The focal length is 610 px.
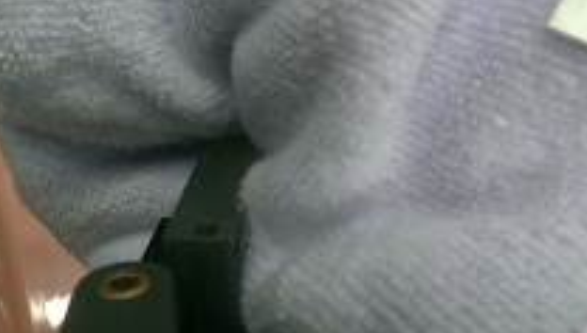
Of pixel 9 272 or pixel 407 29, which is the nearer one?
pixel 407 29

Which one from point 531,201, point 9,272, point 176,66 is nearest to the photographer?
point 531,201

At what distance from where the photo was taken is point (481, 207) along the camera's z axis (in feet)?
0.224

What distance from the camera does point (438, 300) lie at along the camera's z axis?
0.063 meters

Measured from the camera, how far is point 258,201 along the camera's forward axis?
0.270 ft

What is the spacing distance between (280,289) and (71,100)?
0.043 metres

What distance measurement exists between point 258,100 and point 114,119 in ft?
0.081

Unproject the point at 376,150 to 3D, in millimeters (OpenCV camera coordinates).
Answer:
(10, -2, 73)

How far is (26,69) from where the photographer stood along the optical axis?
8.9 centimetres

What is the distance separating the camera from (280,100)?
0.080 meters

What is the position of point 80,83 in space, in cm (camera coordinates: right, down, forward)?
(-3.1, -1.2, 9.0)

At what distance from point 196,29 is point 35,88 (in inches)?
1.04

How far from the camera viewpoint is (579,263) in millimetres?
59

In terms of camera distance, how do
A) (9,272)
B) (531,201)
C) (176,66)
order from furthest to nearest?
(9,272) → (176,66) → (531,201)

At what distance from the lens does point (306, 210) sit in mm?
77

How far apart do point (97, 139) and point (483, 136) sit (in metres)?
0.060

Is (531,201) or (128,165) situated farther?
(128,165)

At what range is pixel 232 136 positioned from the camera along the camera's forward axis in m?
0.095

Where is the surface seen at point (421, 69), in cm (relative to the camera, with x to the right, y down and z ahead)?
(1.5, -1.1, 7.1)

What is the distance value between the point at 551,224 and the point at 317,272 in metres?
0.027

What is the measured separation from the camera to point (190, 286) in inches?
3.06

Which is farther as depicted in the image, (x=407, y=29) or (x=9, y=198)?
(x=9, y=198)
